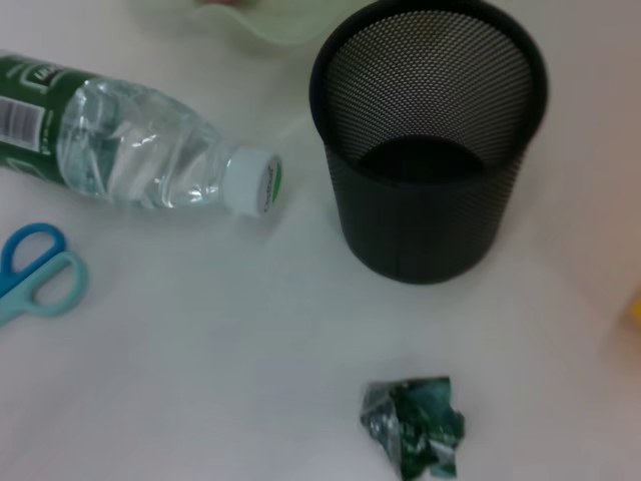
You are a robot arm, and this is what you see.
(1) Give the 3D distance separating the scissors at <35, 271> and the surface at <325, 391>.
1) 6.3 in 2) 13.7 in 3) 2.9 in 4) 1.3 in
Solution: 1
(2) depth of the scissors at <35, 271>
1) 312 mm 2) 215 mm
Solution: 1
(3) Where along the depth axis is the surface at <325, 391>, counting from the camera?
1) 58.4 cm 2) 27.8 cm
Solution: 2
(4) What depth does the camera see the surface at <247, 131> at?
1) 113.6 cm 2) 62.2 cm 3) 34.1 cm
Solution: 3
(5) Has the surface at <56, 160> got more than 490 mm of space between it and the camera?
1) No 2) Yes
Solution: 1
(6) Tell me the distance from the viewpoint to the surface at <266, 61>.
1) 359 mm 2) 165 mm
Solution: 1
